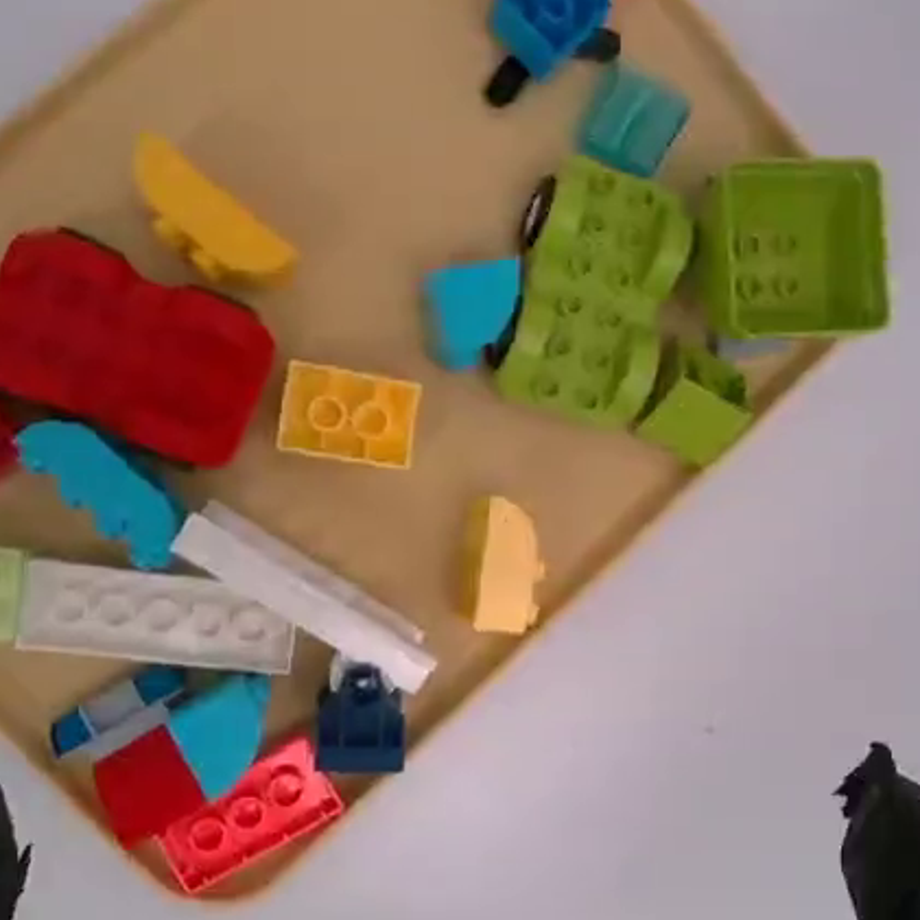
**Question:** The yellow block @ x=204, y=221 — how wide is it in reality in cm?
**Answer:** Around 2.6 cm, I'd say.

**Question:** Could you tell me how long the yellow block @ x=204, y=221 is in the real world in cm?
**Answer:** Estimated 5.8 cm.

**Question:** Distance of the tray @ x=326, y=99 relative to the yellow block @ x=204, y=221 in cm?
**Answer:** Around 7.9 cm, point to point.

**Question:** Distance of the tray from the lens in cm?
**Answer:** 32.3 cm from the camera.

